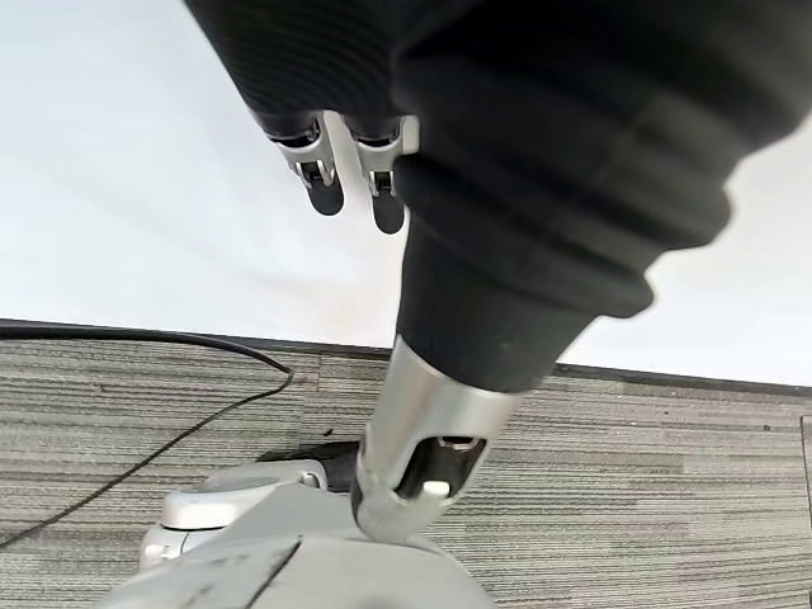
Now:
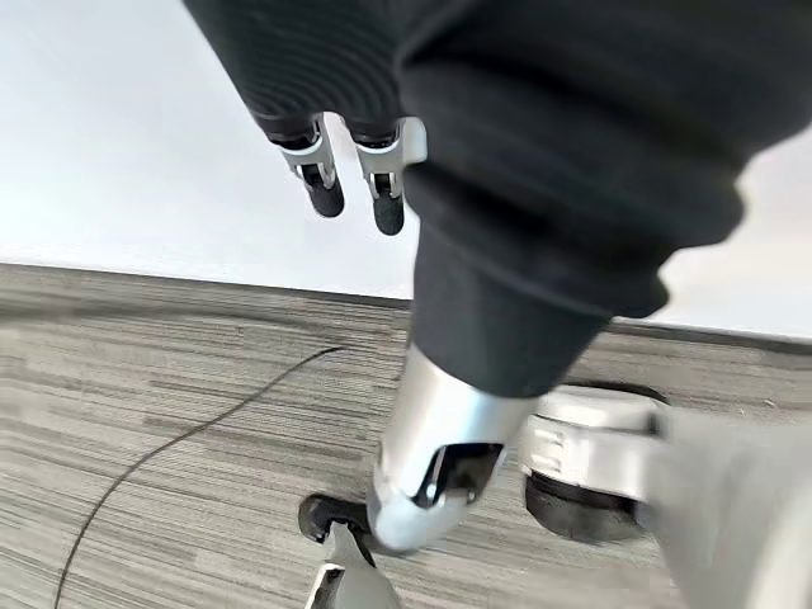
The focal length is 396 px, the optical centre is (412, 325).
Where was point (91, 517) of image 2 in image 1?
out of view
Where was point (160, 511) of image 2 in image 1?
out of view
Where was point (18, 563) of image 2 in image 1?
out of view
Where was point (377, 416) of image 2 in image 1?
hidden
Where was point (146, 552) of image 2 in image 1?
out of view
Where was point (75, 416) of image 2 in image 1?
out of view
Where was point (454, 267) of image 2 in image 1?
on the gripper
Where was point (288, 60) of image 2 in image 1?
on the gripper
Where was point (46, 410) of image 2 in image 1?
out of view
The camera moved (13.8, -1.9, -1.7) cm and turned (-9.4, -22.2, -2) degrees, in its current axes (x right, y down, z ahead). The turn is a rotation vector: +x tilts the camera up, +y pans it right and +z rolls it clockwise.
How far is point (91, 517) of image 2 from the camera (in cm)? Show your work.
Match in image 1: out of view, so can't triangulate
Estimated depth ≈ 68.7 cm
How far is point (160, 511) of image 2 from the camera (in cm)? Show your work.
Match in image 1: out of view, so can't triangulate
Estimated depth ≈ 66.6 cm
